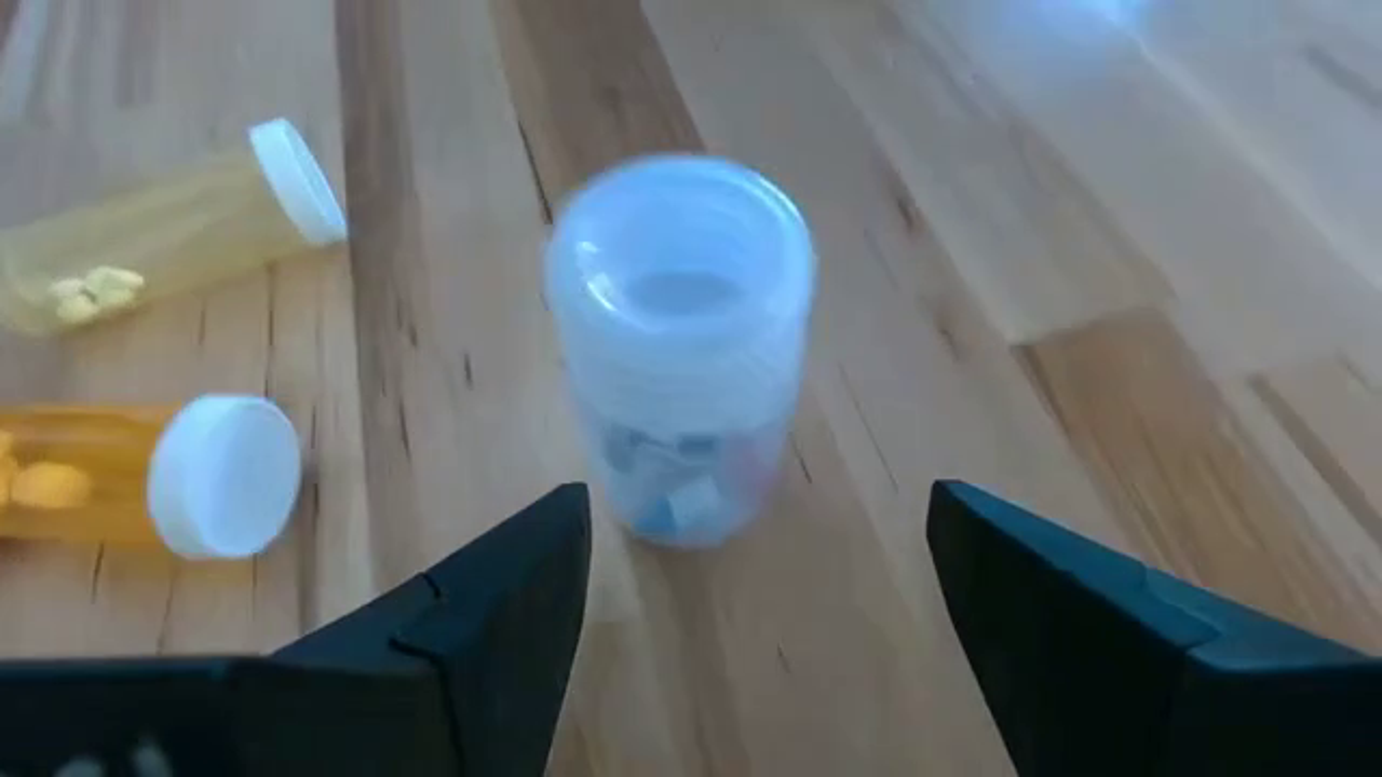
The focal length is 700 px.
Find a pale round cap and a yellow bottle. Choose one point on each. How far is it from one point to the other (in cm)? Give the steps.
Pale round cap: pixel (227, 456), depth ≈ 11.1 cm
Yellow bottle: pixel (175, 475), depth ≈ 10.4 cm
Offset in the image plane ≈ 0.3 cm
Depth offset = 11.1 − 10.4 = 0.7 cm
Straight-line distance = √(offset in the image plane² + depth offset²) = √(0.3² + 0.7²) = 0.8 cm
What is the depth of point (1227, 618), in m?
0.065
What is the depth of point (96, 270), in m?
0.147
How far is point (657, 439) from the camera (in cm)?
8.8
